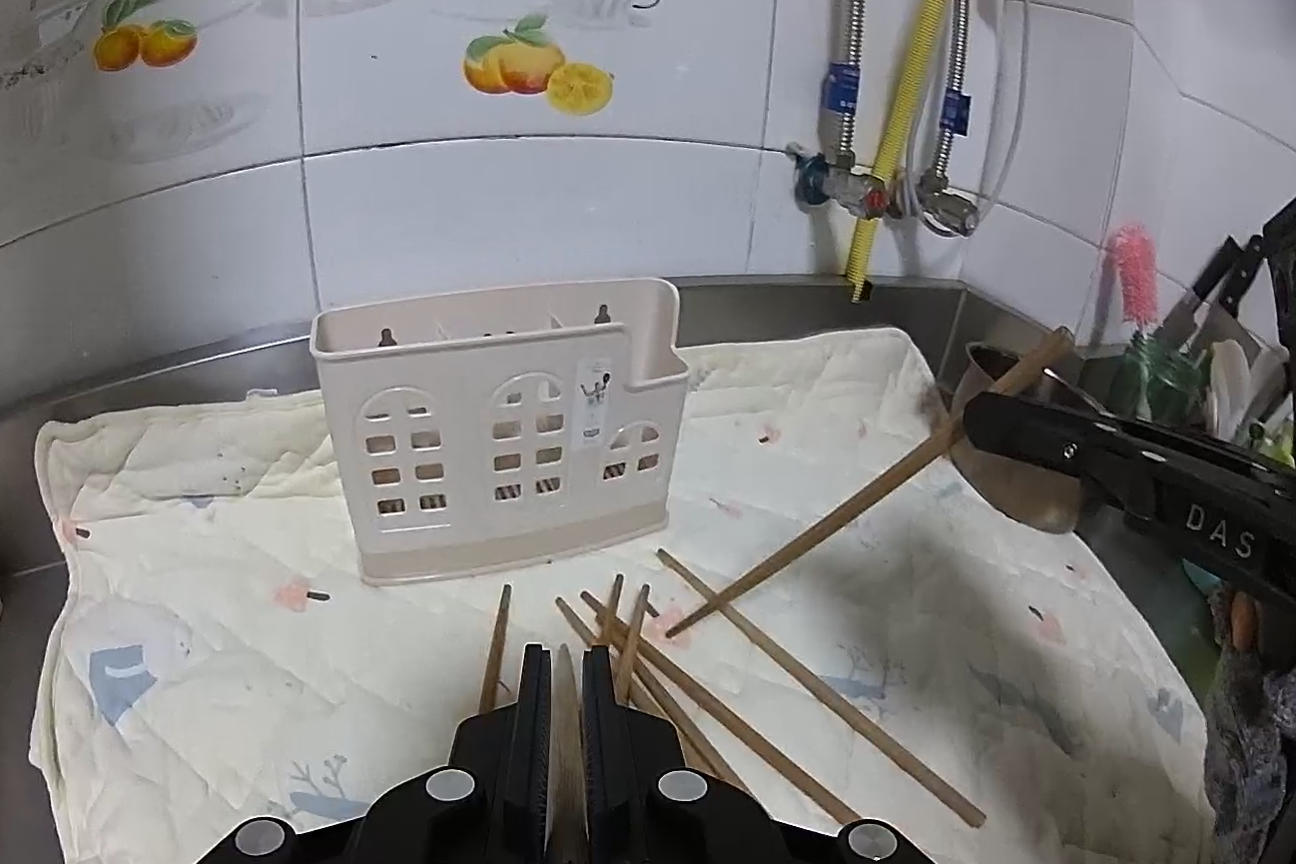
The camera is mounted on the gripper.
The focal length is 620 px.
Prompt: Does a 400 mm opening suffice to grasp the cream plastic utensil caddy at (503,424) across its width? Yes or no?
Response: Yes.

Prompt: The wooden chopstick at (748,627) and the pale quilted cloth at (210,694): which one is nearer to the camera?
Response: The pale quilted cloth.

